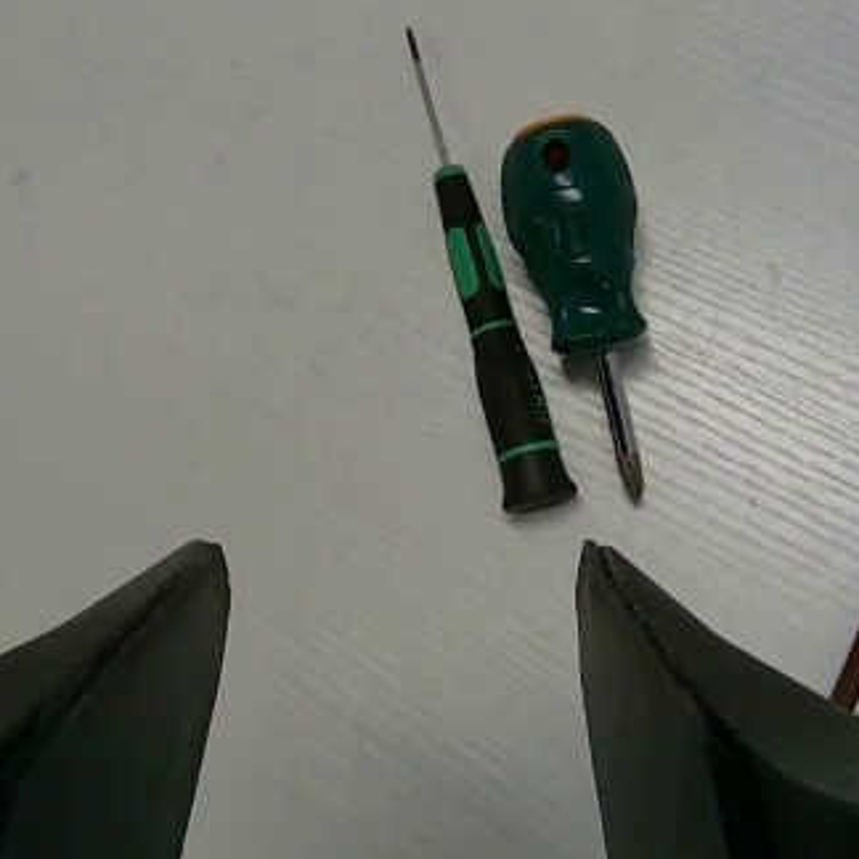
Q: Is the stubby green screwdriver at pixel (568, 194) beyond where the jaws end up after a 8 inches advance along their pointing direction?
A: nope
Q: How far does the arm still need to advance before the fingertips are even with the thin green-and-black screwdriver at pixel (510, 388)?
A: 3.9 inches
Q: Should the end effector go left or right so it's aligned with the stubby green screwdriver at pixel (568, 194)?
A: right
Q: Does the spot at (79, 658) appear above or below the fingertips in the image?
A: below
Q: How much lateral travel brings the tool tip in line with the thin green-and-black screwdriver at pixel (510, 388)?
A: right by 0.9 inches
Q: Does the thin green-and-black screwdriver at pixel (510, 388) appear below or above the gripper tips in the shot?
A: above
